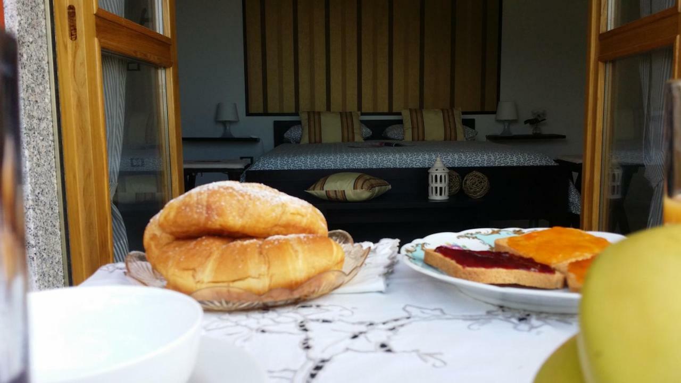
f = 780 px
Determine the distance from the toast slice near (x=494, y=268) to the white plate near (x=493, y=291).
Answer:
29 millimeters
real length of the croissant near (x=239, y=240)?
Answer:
154 millimeters
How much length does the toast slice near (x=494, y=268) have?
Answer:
112 millimeters
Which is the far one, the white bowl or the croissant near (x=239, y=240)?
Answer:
The croissant
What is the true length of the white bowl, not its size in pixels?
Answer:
94 millimeters
